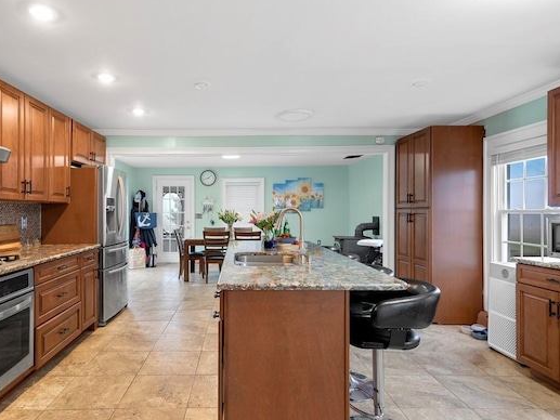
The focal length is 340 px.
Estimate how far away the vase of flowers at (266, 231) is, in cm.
305.5
